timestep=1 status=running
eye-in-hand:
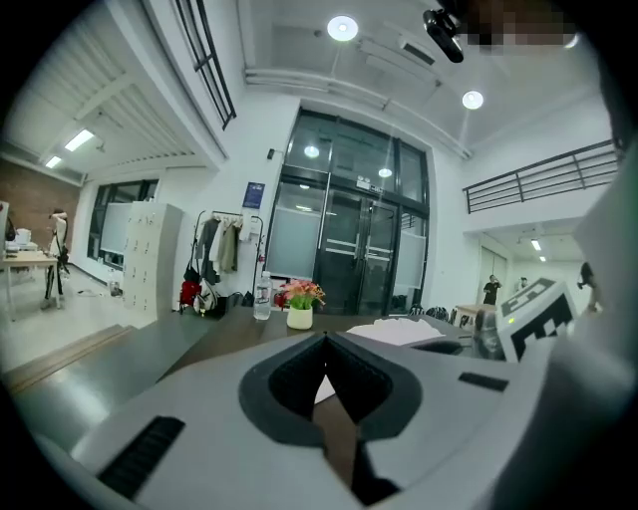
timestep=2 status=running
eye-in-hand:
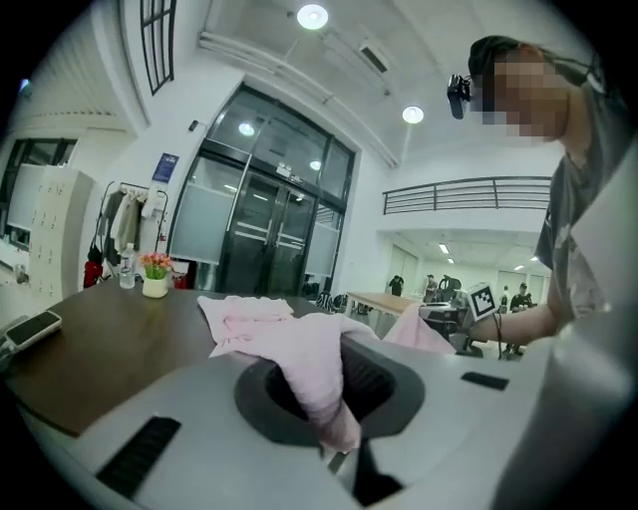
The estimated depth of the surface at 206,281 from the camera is 223 cm.
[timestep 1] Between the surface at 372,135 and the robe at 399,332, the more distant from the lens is the surface at 372,135.
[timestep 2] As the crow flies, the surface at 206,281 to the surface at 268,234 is 143 cm.
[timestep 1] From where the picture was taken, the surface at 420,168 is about 330 cm away.
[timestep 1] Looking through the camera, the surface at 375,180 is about 302 cm away.
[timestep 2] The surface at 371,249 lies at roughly 424 cm from the camera.
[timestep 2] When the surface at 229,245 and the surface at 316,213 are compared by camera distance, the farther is the surface at 316,213.
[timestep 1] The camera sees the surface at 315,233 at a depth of 275 cm.
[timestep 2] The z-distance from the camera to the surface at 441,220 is 295 cm.
